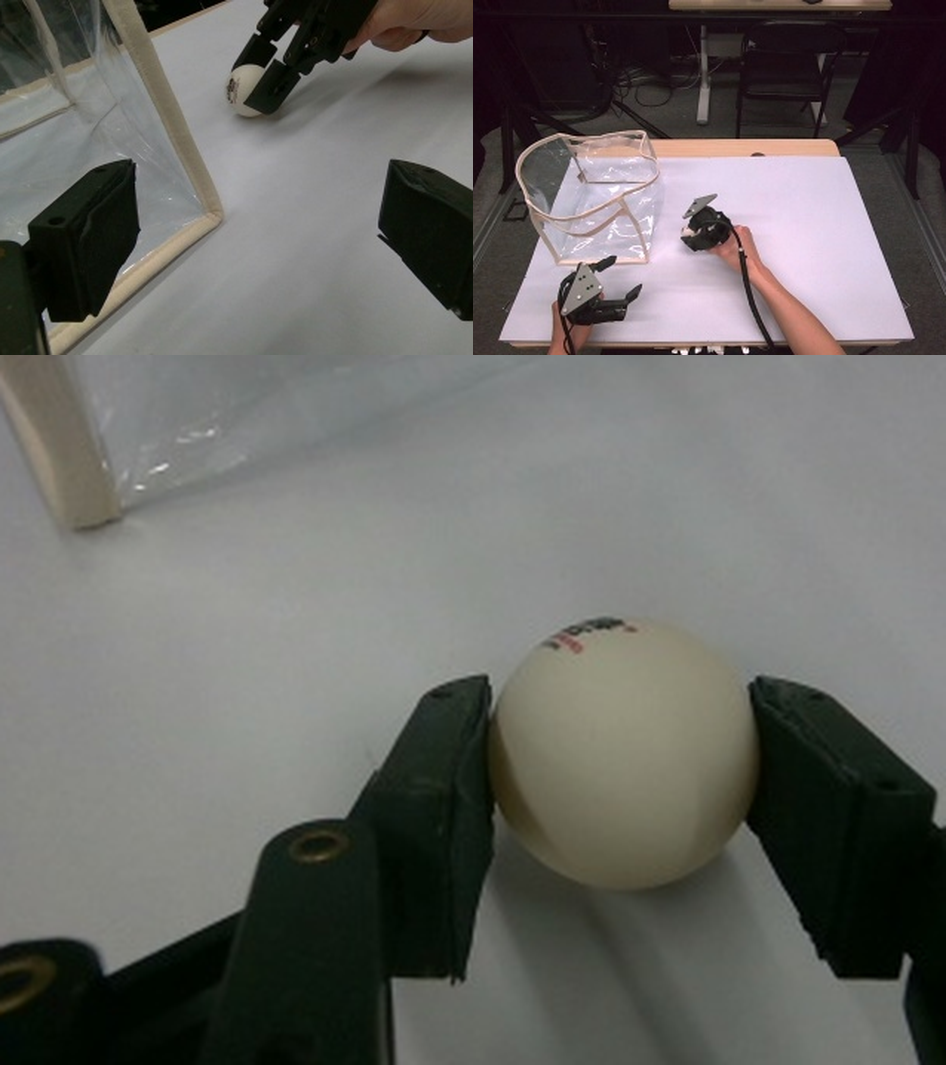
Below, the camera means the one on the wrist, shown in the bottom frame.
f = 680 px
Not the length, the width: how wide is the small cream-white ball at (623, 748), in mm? Probably around 31 millimeters.
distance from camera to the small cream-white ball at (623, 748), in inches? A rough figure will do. The depth is 3 inches.
